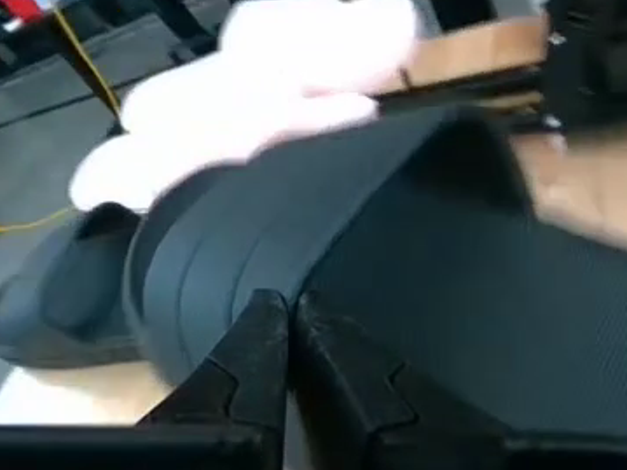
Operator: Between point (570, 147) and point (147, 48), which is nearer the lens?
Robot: Point (570, 147), I think.
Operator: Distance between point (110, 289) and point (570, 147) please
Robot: approx 0.365 meters
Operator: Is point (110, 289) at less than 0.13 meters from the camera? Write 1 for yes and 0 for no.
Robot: 0
